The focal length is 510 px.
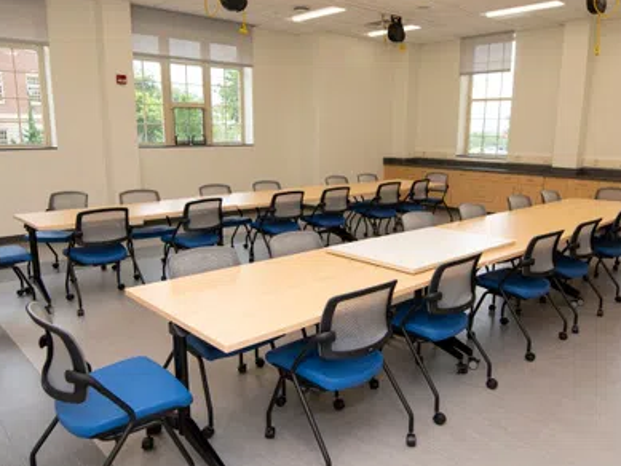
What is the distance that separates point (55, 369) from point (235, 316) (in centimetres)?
74

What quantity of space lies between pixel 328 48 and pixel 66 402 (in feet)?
28.6

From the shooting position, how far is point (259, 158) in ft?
31.9

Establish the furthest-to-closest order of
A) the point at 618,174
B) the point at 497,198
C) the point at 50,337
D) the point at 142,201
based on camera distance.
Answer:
the point at 497,198, the point at 618,174, the point at 142,201, the point at 50,337

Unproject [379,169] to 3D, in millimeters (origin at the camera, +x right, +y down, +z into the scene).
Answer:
(1551, -1371, 11095)

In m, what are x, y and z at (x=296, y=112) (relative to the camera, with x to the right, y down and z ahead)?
(-0.23, -2.33, 10.02)

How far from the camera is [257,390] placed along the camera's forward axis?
10.5ft

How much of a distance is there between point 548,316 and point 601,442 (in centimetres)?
199

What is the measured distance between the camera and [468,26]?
28.7ft

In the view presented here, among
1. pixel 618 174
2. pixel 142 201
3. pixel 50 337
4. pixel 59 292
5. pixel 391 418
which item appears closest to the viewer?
pixel 50 337

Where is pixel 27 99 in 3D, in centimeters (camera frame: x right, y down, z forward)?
(-380, -180, 740)

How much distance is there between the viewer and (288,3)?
754 centimetres

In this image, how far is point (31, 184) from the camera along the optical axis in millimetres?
7394

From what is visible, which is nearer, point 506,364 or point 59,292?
point 506,364

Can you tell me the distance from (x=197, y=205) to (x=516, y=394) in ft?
11.5

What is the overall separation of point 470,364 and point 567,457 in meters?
1.10

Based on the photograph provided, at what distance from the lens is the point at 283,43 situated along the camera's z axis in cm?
969

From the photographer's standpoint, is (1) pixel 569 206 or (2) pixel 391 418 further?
(1) pixel 569 206

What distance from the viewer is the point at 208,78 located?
899 cm

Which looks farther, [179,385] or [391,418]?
[391,418]

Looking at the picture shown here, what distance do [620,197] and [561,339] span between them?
3.43 meters

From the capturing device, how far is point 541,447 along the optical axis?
2.51 meters

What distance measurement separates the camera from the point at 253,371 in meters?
3.48
